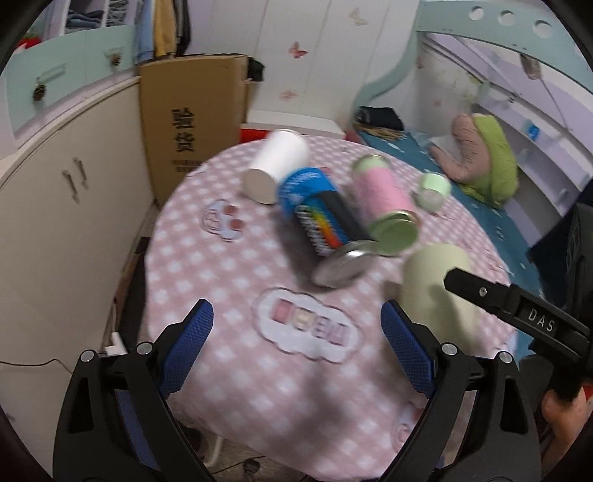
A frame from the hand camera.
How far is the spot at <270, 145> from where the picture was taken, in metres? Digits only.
0.27
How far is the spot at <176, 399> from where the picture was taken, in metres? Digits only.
0.12
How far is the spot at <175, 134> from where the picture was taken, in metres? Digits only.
0.85
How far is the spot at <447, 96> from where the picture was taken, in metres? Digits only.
1.35
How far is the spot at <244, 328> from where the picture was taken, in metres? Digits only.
0.17
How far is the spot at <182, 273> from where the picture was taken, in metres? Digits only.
0.19
